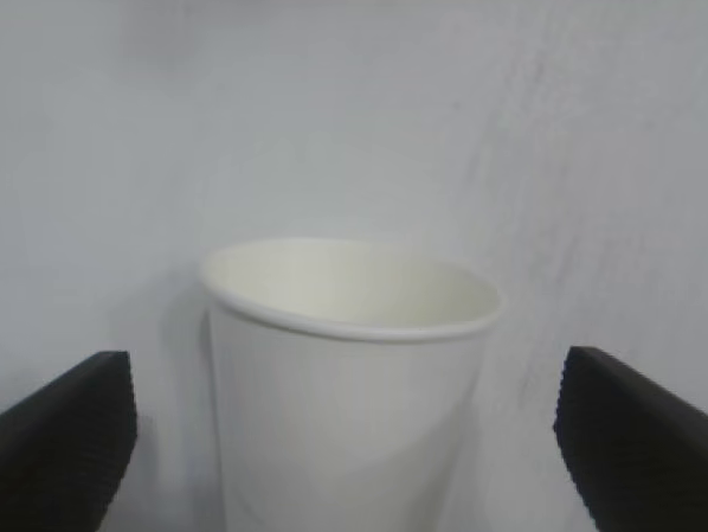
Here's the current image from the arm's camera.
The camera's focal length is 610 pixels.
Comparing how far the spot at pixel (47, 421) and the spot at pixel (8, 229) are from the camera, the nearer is the spot at pixel (47, 421).
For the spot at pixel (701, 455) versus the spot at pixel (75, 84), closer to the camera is the spot at pixel (701, 455).
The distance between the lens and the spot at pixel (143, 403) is 212 millimetres.
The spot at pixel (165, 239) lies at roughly 204 millimetres from the camera.
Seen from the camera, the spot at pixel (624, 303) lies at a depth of 195 millimetres.
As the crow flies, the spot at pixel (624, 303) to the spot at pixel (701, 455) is 120 millimetres.
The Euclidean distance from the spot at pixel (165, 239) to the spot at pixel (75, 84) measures 58 millimetres.
